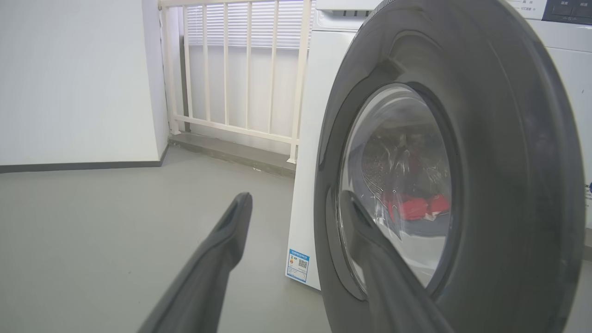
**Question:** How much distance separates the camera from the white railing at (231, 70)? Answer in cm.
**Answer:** Approx. 125.7 cm

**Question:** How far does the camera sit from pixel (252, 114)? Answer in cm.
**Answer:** Approx. 132.1 cm

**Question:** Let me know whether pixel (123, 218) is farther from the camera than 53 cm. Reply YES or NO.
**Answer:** YES

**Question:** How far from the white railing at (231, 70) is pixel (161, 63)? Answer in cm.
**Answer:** Approx. 47.2 cm

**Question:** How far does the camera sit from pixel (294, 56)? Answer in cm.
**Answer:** Approx. 110.3 cm

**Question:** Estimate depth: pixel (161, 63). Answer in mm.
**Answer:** Approx. 1342 mm

